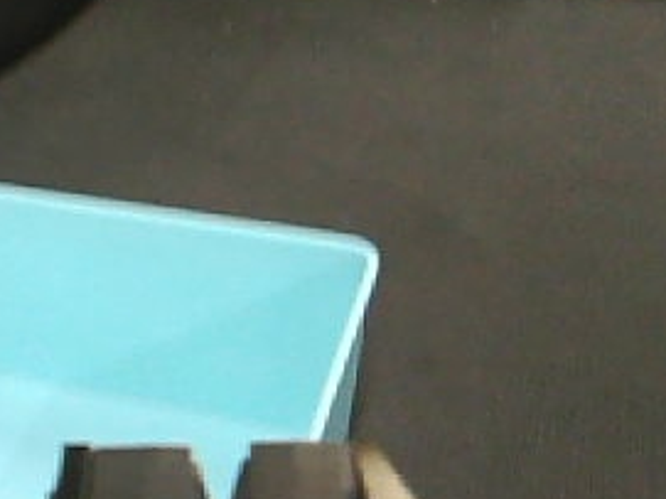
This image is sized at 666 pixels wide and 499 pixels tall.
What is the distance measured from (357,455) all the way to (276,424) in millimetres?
435

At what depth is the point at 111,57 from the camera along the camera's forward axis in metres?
0.859

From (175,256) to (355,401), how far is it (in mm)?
117

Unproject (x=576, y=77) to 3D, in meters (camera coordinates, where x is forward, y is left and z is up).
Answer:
(0.862, -0.168, 0.120)

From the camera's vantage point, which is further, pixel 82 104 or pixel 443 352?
pixel 82 104

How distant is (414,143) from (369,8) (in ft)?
0.705

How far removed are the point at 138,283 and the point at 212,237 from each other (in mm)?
44

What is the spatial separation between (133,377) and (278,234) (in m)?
0.104

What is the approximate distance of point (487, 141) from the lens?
789 mm

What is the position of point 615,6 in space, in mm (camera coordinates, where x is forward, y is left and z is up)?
(955, -216, 187)

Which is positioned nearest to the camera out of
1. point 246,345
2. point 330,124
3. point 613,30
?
point 246,345

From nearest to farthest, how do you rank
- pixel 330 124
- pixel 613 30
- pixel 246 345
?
pixel 246 345 → pixel 330 124 → pixel 613 30

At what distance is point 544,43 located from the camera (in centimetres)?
89.5

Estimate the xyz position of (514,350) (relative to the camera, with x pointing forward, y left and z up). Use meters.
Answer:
(0.606, -0.088, -0.049)

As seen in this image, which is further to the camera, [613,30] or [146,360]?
[613,30]

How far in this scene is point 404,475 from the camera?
530 mm

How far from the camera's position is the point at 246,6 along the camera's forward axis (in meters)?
0.961

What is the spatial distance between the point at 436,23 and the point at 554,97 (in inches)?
5.48

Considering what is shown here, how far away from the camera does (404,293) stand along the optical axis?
0.646 m

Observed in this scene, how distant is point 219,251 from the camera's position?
1.665 ft

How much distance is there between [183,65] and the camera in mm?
854

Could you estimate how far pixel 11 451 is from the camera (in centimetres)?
52.3
